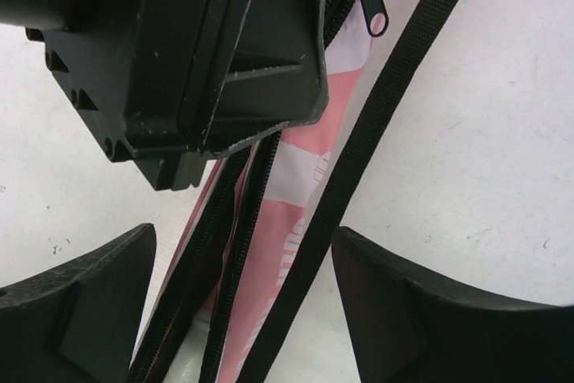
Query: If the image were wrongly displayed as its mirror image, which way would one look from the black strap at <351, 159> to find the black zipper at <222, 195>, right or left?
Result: Right
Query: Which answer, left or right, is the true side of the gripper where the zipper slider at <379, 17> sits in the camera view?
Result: Right
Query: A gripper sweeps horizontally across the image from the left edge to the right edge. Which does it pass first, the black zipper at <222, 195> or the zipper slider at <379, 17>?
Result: The black zipper
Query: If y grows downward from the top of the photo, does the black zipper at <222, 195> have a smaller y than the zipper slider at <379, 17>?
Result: No
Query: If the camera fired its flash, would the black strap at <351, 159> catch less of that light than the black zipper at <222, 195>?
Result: Yes
